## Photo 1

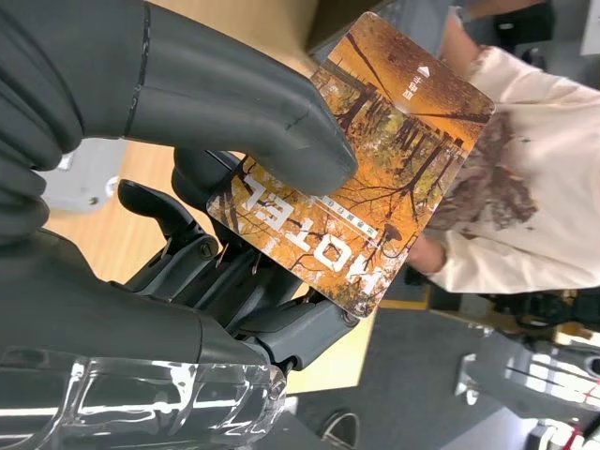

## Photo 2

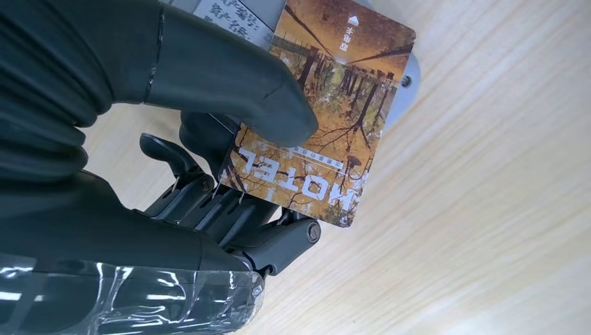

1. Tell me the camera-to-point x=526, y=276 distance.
8.4 in.
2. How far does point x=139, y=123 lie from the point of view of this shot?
7.9 in.
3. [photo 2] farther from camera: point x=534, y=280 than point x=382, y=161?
Yes.
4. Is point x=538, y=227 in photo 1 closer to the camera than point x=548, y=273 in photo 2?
No.
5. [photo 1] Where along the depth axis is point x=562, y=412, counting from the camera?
106.1 in.
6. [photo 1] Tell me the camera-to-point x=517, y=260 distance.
29.1 in.
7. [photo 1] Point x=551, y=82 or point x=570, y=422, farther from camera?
Point x=570, y=422.
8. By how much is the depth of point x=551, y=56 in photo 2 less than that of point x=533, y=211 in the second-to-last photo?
22.7 in.
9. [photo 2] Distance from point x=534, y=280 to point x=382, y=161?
5.9 in.
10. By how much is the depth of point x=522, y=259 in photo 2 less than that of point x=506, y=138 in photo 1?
22.4 in.
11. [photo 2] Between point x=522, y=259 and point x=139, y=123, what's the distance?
11.0 in.
